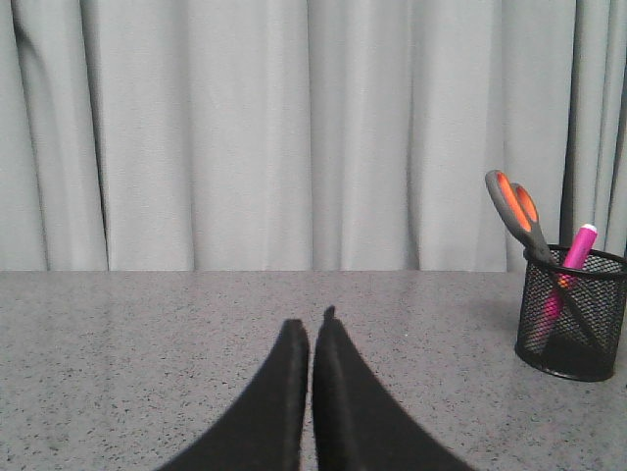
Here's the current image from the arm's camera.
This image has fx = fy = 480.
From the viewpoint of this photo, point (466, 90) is 62.7 cm away.
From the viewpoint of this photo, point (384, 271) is 67.5 cm away.
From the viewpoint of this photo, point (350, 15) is 60.1 cm away.
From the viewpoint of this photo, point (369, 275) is 65.2 cm away.
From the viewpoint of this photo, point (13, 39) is 54.7 cm away.
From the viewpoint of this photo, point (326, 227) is 67.2 cm away.
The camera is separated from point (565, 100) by 68.5 cm.
